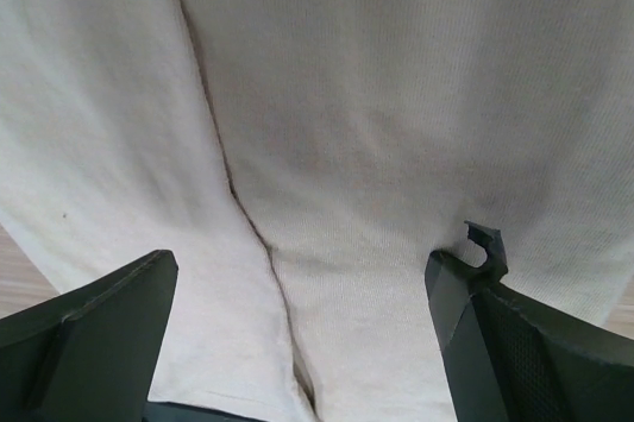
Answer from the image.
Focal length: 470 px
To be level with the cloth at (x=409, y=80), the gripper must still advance 10 millimeters.
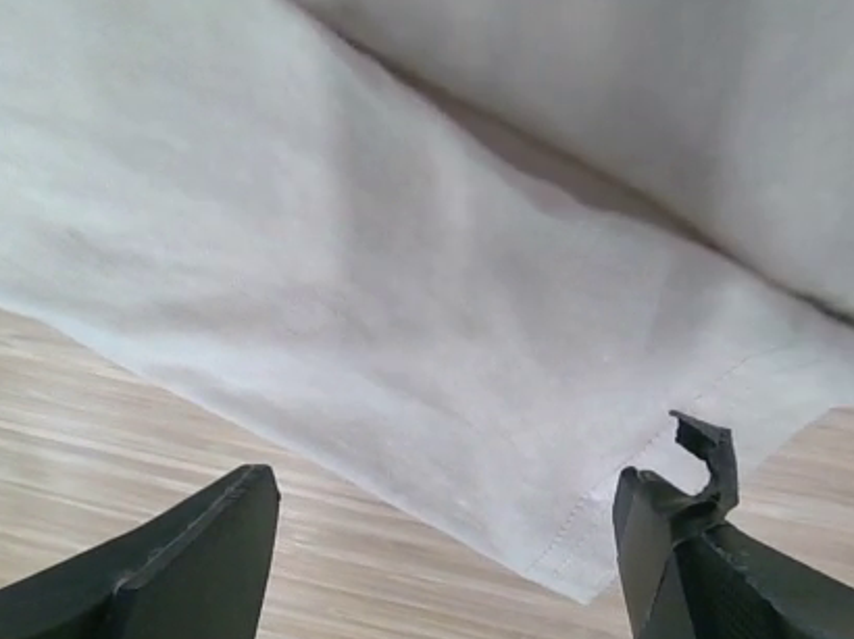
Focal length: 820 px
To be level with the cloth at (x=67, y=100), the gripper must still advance 78 millimeters.
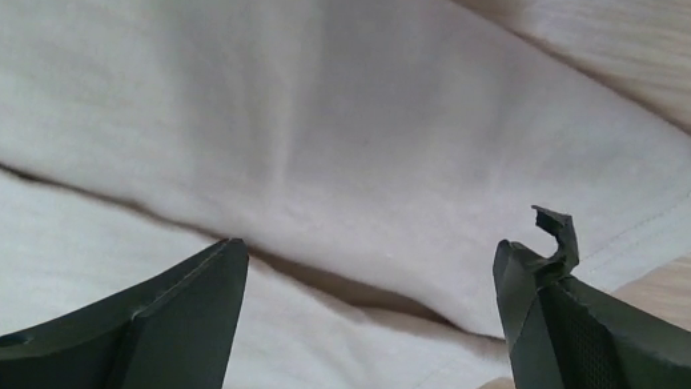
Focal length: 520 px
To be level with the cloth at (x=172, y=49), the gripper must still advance 36 millimeters.
